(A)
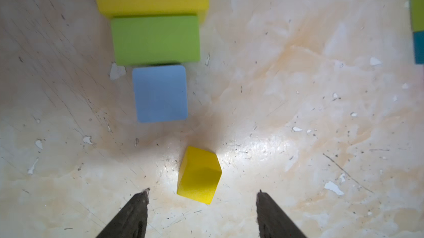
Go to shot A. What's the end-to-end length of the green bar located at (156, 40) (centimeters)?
4.9 cm
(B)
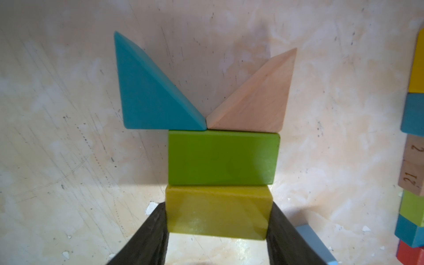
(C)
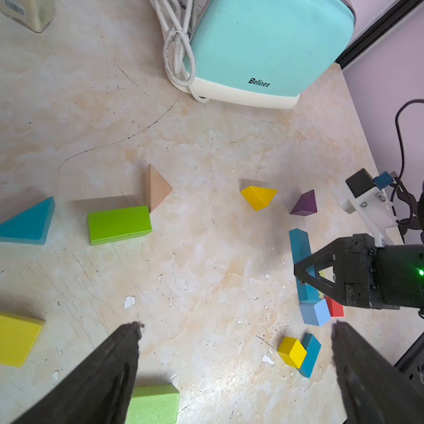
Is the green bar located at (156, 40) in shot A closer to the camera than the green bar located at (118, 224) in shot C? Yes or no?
Yes
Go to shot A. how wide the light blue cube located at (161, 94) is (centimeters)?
3.0 cm
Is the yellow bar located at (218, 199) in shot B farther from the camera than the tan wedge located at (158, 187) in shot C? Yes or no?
No
